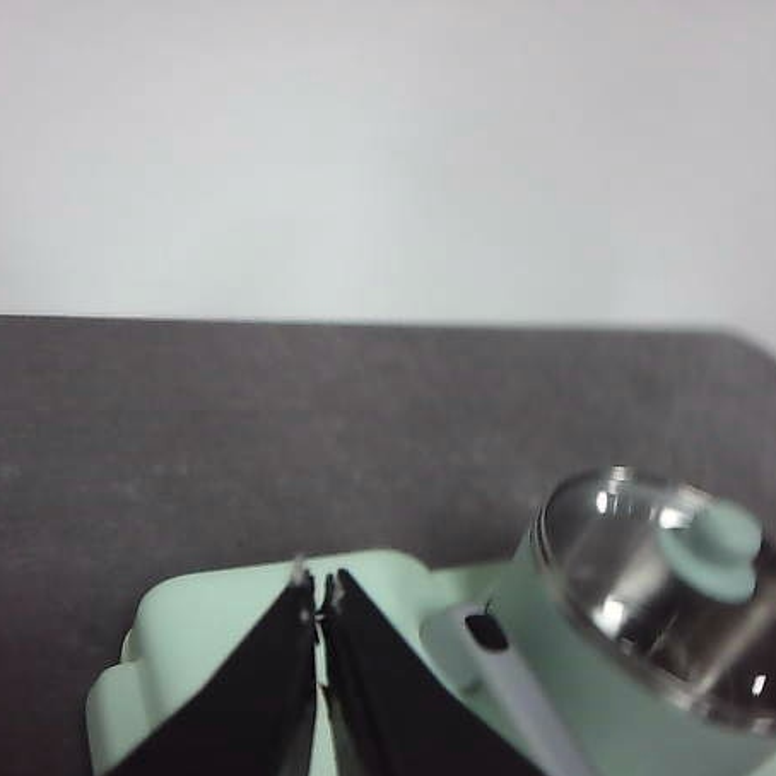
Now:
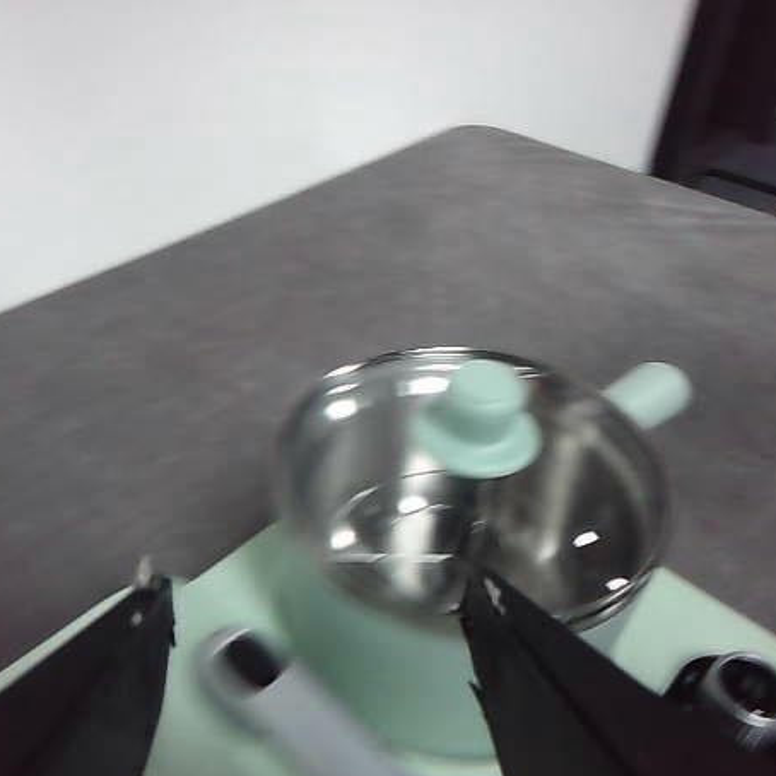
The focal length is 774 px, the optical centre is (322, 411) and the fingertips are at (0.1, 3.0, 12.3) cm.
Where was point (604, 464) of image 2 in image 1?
out of view
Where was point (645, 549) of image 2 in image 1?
out of view
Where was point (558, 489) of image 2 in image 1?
[737, 638]
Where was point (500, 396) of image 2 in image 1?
[742, 540]
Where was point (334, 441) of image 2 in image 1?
[581, 520]
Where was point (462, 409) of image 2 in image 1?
[710, 535]
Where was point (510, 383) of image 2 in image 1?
[752, 534]
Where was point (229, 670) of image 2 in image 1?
[466, 628]
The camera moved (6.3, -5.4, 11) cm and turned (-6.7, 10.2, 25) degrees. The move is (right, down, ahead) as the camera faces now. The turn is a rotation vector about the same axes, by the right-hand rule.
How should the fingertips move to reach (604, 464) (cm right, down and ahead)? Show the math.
Same point in image 1: out of view, so can't triangulate
Depth ~ 34.9 cm
Right of the camera = (x - centre x) * depth / focal length = (604 - 322) * 34.9 / 774 = 12.7 cm
Down from the camera = (y - centre y) * depth / focal length = (464 - 411) * 34.9 / 774 = 2.4 cm
Offset = (right, down, depth) - fingertips = (12.7, 2.4, 34.9) - (0.1, 3.0, 12.3) = (12.6, -0.6, 22.6) cm
Between the fingers? no
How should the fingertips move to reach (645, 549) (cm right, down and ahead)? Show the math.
Same point in image 1: out of view, so can't triangulate
Depth ~ 29.9 cm
Right of the camera = (x - centre x) * depth / focal length = (645 - 322) * 29.9 / 774 = 12.5 cm
Down from the camera = (y - centre y) * depth / focal length = (549 - 411) * 29.9 / 774 = 5.3 cm
Offset = (right, down, depth) - fingertips = (12.5, 5.3, 29.9) - (0.1, 3.0, 12.3) = (12.4, 2.3, 17.6) cm
Between the fingers? no
